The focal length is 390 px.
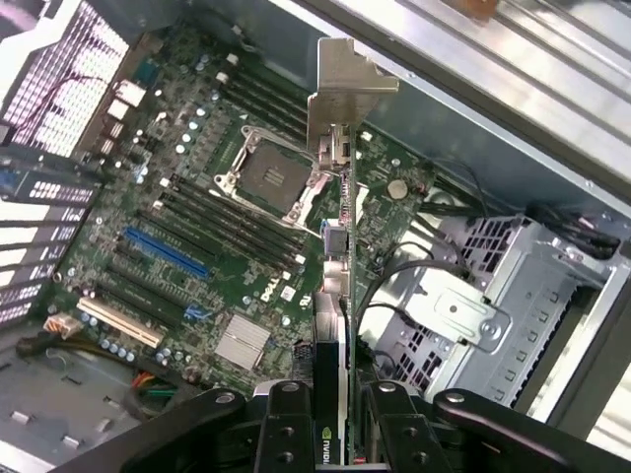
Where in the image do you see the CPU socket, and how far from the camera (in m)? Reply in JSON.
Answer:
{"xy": [268, 177], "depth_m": 0.385}

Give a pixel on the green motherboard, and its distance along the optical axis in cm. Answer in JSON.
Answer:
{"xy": [198, 227], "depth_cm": 36.0}

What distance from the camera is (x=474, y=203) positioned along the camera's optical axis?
16.14 inches

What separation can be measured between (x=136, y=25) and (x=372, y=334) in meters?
0.358

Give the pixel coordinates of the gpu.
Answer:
[335, 297]

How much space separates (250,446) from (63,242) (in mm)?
356

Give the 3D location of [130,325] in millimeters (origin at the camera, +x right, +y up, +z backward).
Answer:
(-178, -82, -373)

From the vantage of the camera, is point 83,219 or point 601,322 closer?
point 601,322

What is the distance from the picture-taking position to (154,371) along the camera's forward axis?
0.369 m

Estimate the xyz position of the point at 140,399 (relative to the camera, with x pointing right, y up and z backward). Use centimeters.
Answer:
(-15.0, -13.7, -33.1)

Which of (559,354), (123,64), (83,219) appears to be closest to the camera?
(559,354)

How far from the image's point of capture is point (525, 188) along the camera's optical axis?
1.042 ft

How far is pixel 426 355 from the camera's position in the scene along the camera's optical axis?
0.360 m

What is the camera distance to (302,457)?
0.237 ft

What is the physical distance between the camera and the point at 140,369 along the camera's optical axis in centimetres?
36.8

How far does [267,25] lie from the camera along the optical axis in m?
0.286

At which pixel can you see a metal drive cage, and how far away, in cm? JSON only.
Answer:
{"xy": [483, 306], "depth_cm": 32.0}

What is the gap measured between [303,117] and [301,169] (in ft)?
0.170

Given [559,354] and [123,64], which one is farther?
[123,64]

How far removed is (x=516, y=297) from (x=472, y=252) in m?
0.070

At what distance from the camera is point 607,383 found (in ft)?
0.845
